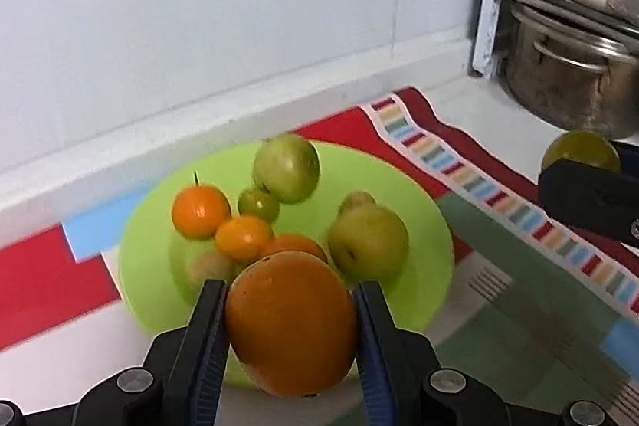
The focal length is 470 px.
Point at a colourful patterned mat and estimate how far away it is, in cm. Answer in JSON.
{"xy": [563, 327], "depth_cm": 25.7}
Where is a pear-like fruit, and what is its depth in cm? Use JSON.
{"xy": [367, 242], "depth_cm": 26.7}
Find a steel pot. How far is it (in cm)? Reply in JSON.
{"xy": [576, 85], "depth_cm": 41.2}
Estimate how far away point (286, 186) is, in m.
0.333
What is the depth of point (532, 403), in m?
0.218
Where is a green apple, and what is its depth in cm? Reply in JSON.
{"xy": [286, 166], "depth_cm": 33.1}
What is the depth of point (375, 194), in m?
0.348
